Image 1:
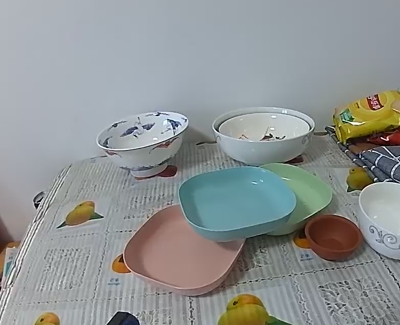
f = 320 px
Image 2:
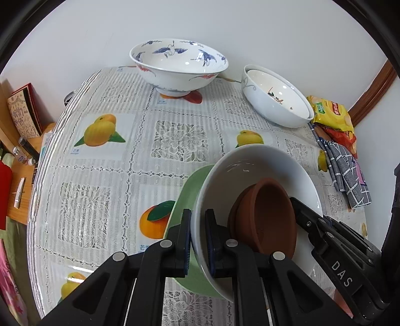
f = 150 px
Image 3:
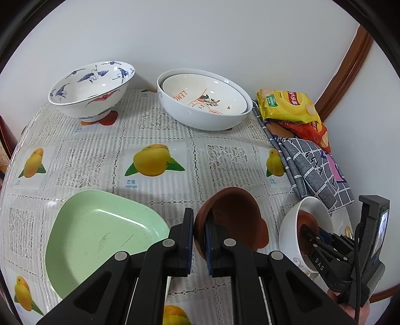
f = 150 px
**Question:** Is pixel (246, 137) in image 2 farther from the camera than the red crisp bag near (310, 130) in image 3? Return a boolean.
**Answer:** False

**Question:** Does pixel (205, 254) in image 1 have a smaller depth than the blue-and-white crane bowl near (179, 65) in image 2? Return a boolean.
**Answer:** False

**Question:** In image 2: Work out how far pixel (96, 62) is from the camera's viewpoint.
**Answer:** 25.7cm

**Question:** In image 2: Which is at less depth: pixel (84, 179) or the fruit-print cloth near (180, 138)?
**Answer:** Pixel (84, 179)

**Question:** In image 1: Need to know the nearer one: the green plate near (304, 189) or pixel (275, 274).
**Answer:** Pixel (275, 274)

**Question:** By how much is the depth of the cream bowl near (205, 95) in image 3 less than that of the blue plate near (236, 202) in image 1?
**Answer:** 8.2cm

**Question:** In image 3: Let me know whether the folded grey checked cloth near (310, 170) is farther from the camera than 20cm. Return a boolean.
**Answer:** True

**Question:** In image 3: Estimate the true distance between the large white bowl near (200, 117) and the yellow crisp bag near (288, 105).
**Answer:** 26.7cm

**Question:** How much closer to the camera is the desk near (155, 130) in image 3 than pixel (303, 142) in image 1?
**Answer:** 27.2cm

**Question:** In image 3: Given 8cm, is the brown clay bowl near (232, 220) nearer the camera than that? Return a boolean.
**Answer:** False

